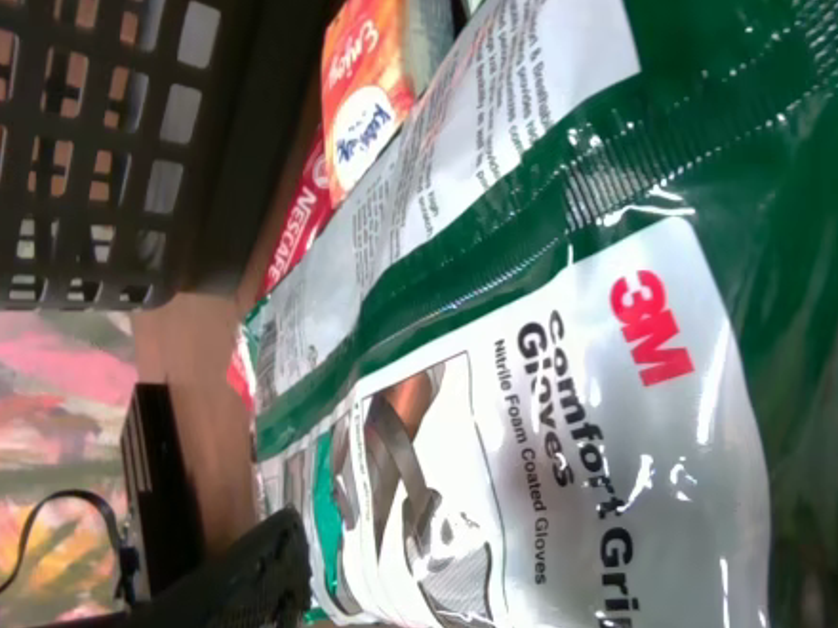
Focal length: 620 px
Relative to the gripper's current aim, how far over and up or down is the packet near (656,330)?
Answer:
Right: 0.024 m, up: 0.034 m.
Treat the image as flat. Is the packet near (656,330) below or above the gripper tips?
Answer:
Above.
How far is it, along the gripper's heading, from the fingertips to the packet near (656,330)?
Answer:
0.011 m.
